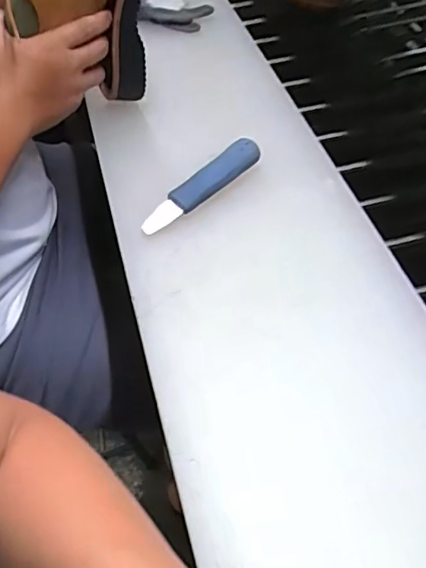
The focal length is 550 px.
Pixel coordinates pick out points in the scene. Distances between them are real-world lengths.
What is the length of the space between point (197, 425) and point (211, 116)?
0.477 meters

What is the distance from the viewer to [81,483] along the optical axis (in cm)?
29.9

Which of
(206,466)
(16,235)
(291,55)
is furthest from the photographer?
(291,55)

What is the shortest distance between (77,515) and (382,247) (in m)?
0.384

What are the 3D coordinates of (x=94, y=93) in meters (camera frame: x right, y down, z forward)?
(-0.133, -0.215, 0.604)

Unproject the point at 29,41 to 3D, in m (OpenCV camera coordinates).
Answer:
(-0.182, -0.240, 0.526)

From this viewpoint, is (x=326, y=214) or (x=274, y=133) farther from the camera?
(x=274, y=133)

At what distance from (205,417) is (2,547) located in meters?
0.170

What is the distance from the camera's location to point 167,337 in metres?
0.458

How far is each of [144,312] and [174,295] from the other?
3.1cm

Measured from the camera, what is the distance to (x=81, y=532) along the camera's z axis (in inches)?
10.60

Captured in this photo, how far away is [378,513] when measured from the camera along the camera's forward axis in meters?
0.403

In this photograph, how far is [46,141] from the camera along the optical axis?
2.850ft

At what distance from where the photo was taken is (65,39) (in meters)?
0.544

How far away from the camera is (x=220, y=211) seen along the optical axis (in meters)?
0.535

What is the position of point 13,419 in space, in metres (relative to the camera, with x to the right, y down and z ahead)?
(-0.120, 0.081, 0.330)

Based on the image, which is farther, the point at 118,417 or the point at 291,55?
the point at 291,55

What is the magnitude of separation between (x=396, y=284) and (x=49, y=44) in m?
0.417

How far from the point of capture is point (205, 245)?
510 mm

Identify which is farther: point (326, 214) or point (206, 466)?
point (326, 214)

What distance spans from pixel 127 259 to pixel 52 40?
24.1 cm

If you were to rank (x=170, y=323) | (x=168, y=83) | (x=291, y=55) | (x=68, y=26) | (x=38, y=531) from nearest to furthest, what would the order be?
1. (x=38, y=531)
2. (x=170, y=323)
3. (x=68, y=26)
4. (x=168, y=83)
5. (x=291, y=55)

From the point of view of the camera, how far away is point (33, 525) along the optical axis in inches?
10.92
